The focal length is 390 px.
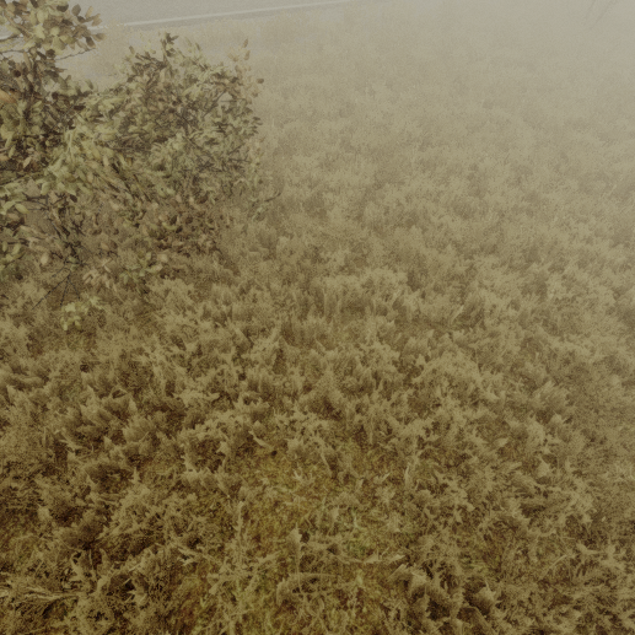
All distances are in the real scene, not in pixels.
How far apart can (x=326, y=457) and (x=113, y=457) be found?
6.43 feet

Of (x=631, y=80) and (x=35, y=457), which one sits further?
(x=631, y=80)

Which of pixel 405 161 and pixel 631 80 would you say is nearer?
pixel 405 161

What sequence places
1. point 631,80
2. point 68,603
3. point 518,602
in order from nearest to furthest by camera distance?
point 518,602 → point 68,603 → point 631,80

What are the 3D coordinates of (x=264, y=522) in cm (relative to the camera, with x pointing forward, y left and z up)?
(346, 47, -185)

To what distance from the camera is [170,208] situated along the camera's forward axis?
5970mm

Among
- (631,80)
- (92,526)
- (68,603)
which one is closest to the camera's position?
(68,603)

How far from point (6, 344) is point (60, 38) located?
122 inches

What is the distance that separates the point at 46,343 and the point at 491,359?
5227 mm

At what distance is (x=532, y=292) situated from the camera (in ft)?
18.2

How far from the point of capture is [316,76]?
366 inches

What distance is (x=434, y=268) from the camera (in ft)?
17.1

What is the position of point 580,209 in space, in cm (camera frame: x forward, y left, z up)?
(654, -449, 183)

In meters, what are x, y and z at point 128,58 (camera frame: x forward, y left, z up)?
(4.97, 2.19, 3.01)

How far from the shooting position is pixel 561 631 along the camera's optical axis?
2673 millimetres

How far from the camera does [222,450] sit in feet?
11.9

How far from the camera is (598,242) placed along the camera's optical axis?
570cm

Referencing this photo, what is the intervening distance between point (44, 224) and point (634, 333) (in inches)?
325

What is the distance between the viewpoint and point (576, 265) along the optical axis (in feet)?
17.6

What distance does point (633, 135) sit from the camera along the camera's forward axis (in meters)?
9.17

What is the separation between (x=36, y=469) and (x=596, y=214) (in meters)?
9.00

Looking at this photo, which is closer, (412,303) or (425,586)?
(425,586)

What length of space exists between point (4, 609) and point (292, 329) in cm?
332
